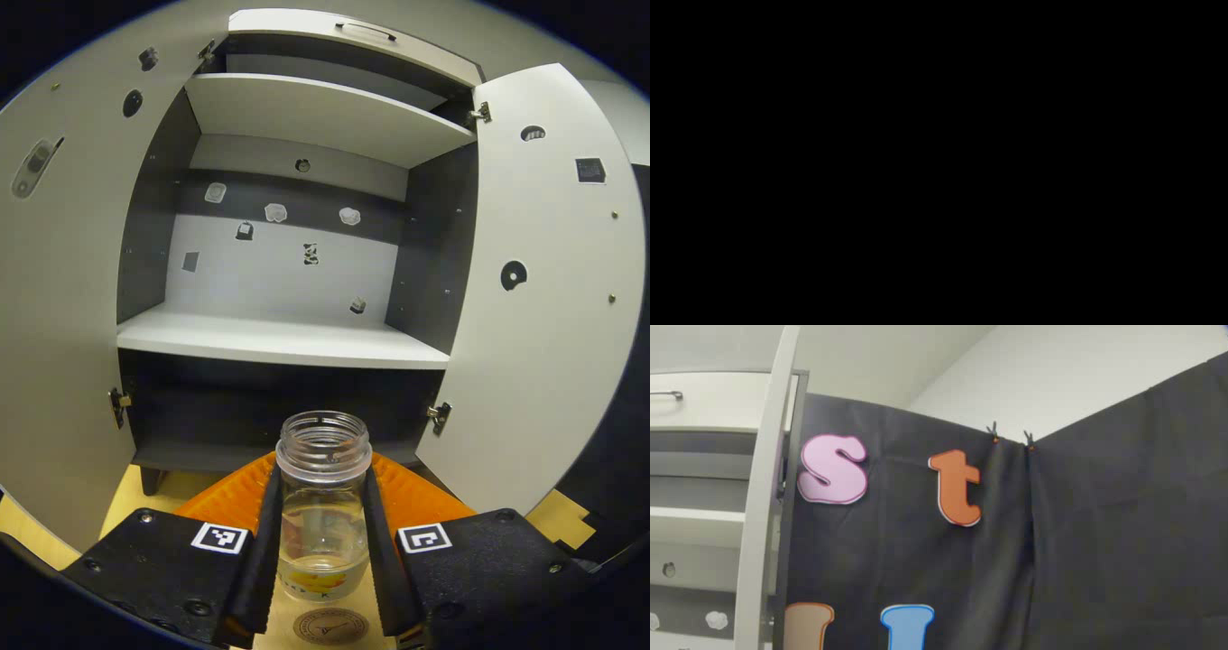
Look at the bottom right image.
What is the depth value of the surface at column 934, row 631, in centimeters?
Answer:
81.9 cm
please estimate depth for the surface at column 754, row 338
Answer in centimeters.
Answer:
143.5 cm
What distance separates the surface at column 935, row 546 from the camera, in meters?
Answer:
0.890 m
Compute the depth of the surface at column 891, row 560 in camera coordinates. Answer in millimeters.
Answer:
820 mm
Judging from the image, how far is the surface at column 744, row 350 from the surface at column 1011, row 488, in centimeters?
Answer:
162.5 cm
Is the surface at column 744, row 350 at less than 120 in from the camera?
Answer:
yes
